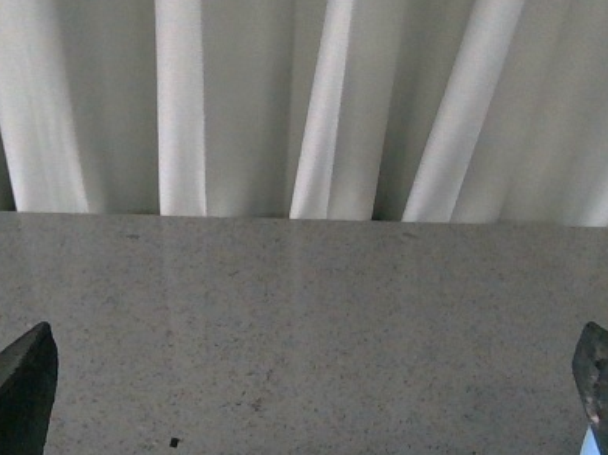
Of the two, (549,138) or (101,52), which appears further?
(549,138)

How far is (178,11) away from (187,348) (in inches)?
10.91

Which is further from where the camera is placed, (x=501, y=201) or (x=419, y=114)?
(x=501, y=201)

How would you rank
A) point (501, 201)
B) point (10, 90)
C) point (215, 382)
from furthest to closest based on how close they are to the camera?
point (501, 201) > point (10, 90) > point (215, 382)

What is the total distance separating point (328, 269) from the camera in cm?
58.6

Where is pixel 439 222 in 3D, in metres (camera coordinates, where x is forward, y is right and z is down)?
(0.669, 0.142, -0.005)

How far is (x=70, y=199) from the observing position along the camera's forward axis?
62.5 cm

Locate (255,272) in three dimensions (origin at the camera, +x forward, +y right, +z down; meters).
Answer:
(0.574, -0.045, 0.041)

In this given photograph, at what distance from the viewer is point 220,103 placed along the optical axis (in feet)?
1.871

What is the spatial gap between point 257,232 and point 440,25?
0.861 ft

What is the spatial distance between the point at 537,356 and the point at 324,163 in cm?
25.2

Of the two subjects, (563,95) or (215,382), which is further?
(563,95)

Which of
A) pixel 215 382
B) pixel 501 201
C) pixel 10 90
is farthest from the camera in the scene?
pixel 501 201

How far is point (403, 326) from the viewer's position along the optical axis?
0.526 meters

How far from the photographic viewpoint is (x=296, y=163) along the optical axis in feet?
2.088

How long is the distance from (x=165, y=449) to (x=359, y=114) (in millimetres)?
335

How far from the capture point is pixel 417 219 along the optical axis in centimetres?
66.8

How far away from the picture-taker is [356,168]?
2.027 ft

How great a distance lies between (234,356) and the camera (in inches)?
18.92

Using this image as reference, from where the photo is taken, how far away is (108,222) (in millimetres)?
629

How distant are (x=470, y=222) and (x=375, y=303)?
186 millimetres

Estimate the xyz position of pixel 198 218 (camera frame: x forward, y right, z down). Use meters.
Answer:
(0.646, -0.111, -0.010)

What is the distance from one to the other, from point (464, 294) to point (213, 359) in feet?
0.771
